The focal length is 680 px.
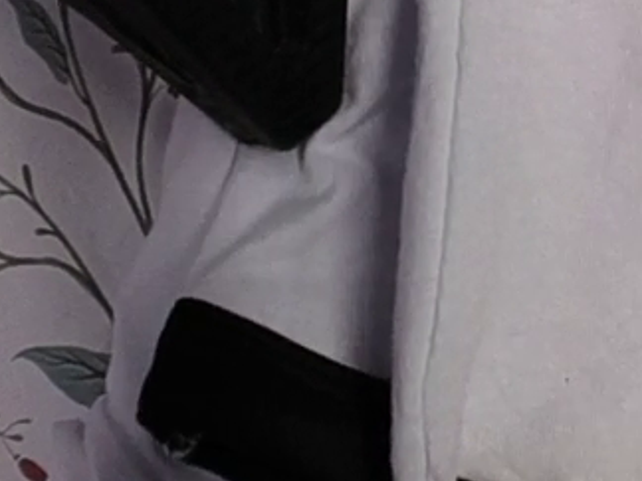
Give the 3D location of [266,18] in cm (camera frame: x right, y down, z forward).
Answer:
(-0.9, -3.4, 10.2)

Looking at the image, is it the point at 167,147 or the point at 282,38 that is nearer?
the point at 282,38

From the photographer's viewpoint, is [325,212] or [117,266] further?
[117,266]

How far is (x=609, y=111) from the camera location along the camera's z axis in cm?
9.3

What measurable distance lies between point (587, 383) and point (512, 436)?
0.53 inches

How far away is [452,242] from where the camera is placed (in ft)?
0.316

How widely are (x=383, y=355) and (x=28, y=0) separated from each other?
0.115 metres

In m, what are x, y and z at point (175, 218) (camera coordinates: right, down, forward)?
(-0.026, -0.004, 0.120)

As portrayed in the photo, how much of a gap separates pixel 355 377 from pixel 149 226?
0.191 feet

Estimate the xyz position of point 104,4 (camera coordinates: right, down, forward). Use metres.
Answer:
(-0.031, -0.032, 0.087)

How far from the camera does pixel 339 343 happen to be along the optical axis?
0.101m

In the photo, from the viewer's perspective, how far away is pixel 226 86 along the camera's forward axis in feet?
0.308

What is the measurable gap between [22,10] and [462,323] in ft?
0.399

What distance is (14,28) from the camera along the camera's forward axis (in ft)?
0.471

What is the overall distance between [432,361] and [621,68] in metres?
0.053

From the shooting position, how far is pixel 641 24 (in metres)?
0.092

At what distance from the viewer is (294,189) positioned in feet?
0.356

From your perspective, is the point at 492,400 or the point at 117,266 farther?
the point at 117,266

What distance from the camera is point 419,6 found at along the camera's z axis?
0.344 ft

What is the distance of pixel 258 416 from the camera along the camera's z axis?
0.100m

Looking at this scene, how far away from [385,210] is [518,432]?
0.129 feet
